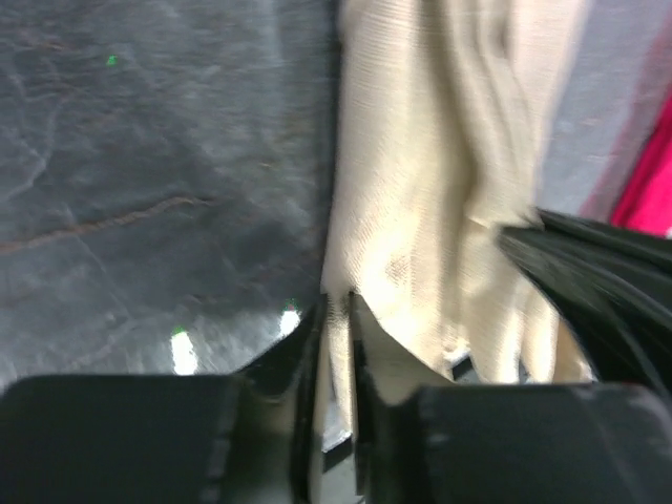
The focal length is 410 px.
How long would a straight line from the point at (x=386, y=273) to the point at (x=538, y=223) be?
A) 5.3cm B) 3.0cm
A) 5.3cm
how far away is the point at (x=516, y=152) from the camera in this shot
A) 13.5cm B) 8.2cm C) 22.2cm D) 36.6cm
A) 13.5cm
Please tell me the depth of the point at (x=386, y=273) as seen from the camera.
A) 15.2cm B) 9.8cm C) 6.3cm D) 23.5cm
A) 15.2cm
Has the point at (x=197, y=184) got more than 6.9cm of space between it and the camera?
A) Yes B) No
A) Yes
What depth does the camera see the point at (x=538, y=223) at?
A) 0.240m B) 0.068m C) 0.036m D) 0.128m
D) 0.128m
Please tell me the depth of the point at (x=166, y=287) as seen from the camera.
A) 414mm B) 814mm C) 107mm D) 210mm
C) 107mm
